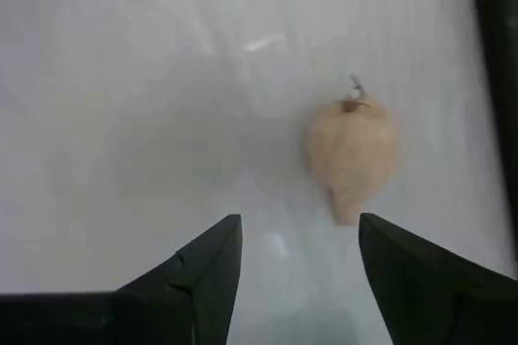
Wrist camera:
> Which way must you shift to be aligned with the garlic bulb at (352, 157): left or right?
Confirmed: right.
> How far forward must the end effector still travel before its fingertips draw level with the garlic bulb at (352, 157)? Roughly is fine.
Around 2 centimetres to go.
